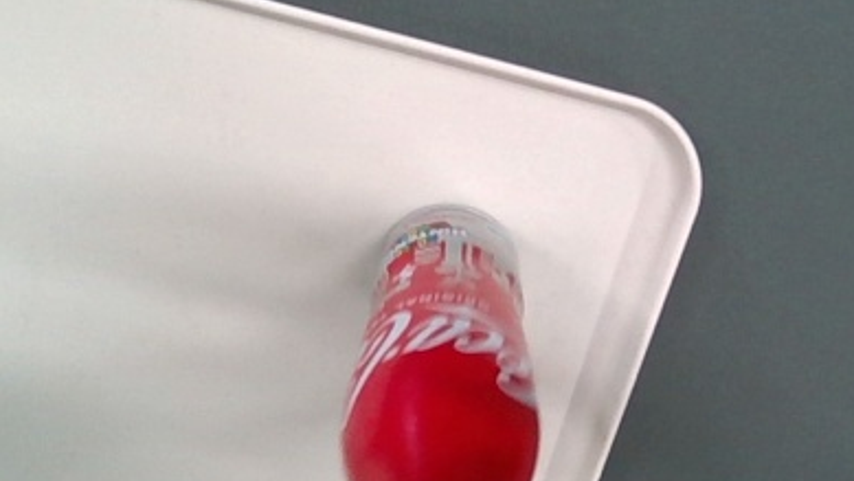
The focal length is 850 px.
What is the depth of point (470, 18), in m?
0.28
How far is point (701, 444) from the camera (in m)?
0.35
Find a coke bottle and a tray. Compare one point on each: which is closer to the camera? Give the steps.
Coke bottle: pixel (442, 400), depth ≈ 18.6 cm
Tray: pixel (49, 172), depth ≈ 29.3 cm
Compare the depths: 18.6 < 29.3
Closer: coke bottle
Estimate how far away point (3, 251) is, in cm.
30.1
